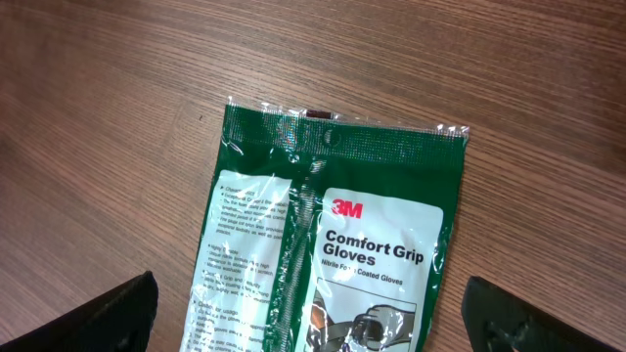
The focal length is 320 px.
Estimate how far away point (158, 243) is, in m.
0.213
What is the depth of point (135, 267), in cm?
21.6
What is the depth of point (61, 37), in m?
0.269
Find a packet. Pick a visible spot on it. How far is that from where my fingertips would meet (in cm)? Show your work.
Where the fingertips would meet: pixel (309, 291), depth: about 9.5 cm
Packet: pixel (334, 196), depth: about 16.9 cm
Ahead = object depth - fingertip depth = 16.9 - 9.5 = 7.4 cm
Right of the fingertips: about 1.3 cm
Down from the fingertips: about -2.4 cm
Distance = sqrt(ahead^2 + right^2 + down^2) = sqrt(7.4^2 + 1.3^2 + (-2.4)^2) = 7.9 cm
